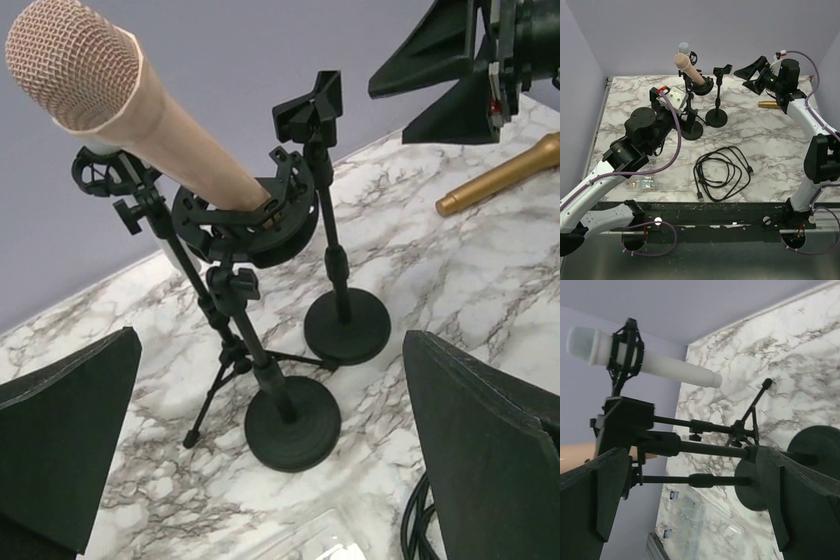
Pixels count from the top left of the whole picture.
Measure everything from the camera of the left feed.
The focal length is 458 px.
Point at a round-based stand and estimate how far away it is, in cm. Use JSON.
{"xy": [293, 426], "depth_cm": 50.3}
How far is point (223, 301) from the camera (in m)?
0.316
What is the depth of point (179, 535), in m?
0.471
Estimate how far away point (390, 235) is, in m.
0.669
